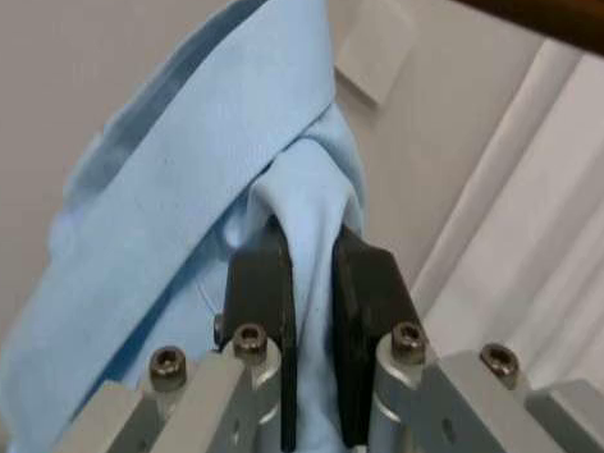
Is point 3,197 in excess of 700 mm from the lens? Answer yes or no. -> no
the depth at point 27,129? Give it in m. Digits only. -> 0.427
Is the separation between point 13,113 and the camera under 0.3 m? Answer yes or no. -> no
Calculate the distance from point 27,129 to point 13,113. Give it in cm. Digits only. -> 1.8
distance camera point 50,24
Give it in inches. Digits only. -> 16.4
